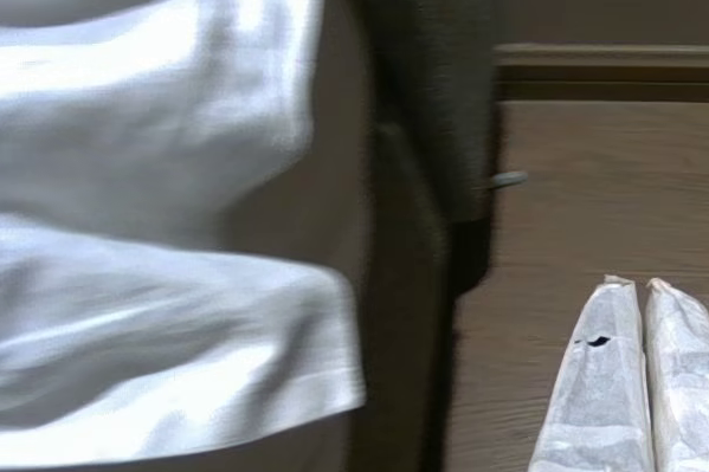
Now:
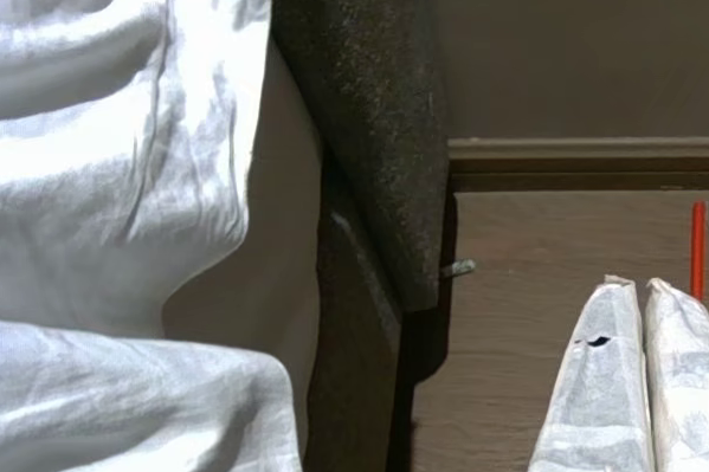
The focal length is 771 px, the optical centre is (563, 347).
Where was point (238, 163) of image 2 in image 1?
[288, 72]
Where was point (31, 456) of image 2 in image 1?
[102, 364]
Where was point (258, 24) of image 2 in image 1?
out of view
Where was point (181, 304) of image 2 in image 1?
[237, 215]
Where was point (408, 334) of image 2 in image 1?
[455, 245]
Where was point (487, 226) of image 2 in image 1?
[534, 136]
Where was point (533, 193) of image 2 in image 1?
[581, 102]
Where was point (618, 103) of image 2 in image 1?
[674, 8]
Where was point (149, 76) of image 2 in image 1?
out of view
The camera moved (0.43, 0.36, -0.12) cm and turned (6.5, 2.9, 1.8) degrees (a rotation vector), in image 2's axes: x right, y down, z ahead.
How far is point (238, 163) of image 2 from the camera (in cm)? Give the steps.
Same point in image 1: (288, 72)
Lens distortion: small
Corrected for the turn = (288, 72) rotated by (-6.5, -2.9, -1.8) degrees = (246, 172)
Shift in y = 172 - 163 = 9 px, too small to triangulate
Depth by eye ≈ 28.9 cm
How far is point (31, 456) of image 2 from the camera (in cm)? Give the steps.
Same point in image 1: (102, 364)
Lens distortion: small
Corrected for the turn = (102, 364) rotated by (-6.5, -2.9, -1.8) degrees = (44, 470)
Shift in y = 470 - 456 = 14 px
Pixels from centre = 470 - 347 = 123 px
Depth = (focal length × move down - pixels from centre × move ahead) / shift = (771 × 0.36 - 123 × (-0.12)) / 14 = (277.56 - (-14.76)) / 14 = 292.32 / 14 = 20.9 cm
